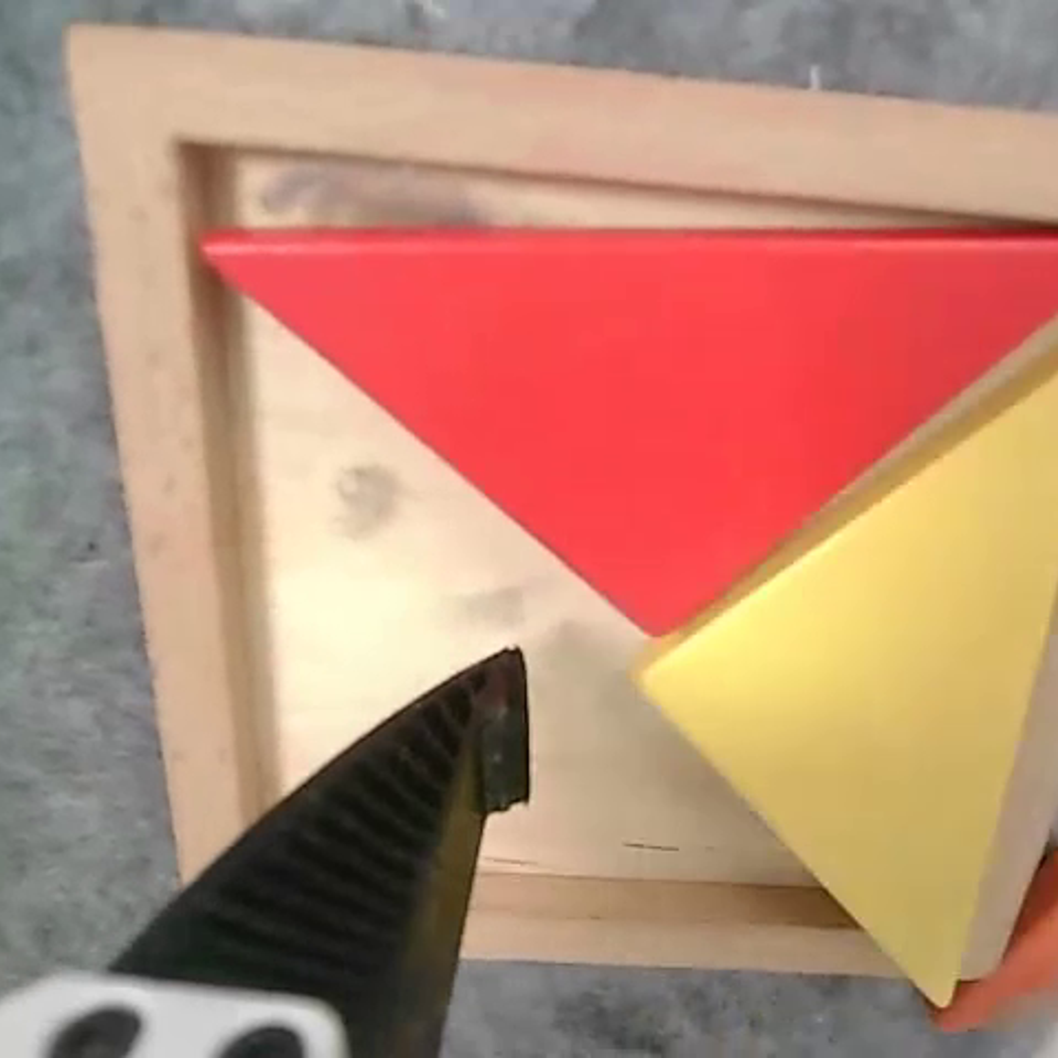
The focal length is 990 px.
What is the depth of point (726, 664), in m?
0.129
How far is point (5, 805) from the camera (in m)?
0.146
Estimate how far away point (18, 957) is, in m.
0.159
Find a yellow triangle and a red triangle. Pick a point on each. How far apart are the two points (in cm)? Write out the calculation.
Yellow triangle: pixel (911, 664), depth ≈ 13.0 cm
Red triangle: pixel (655, 400), depth ≈ 11.5 cm
Difference across the image ≈ 4.7 cm
Depth difference = 13.0 − 11.5 = 1.5 cm
Total distance = √(difference across the image² + depth difference²) = √(4.7² + 1.5²) = 4.9 cm
